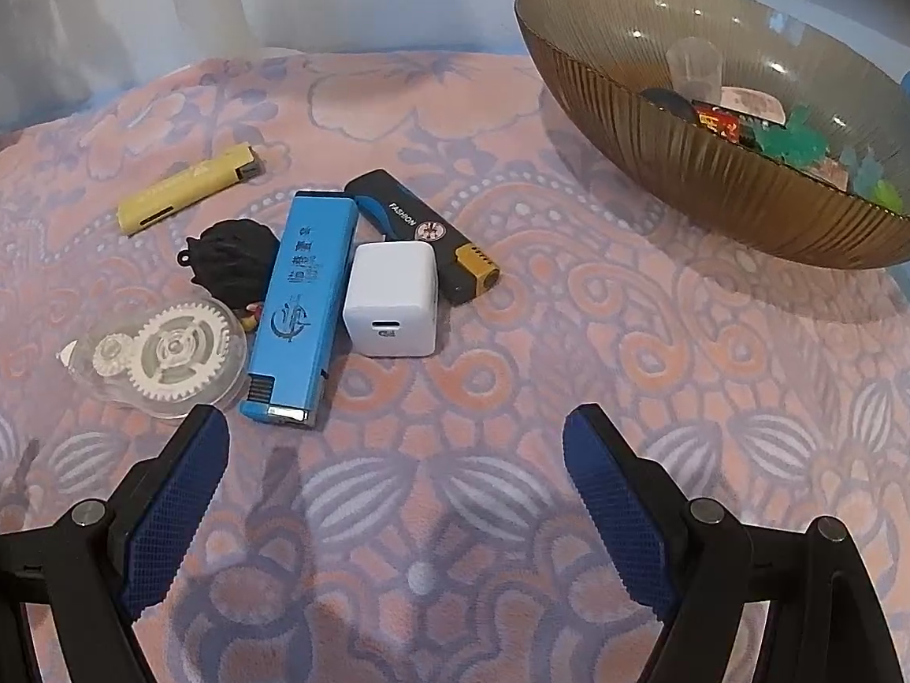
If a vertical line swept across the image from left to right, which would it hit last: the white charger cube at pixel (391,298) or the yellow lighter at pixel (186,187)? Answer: the white charger cube
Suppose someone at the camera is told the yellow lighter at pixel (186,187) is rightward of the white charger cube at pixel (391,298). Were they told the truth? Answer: no
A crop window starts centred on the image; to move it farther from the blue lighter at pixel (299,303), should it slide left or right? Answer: right
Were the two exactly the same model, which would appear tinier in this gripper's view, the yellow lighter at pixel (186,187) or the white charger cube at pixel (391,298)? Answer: the yellow lighter
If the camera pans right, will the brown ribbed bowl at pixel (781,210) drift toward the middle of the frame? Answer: yes
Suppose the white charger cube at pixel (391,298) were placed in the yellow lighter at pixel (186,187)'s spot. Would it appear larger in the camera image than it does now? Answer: no
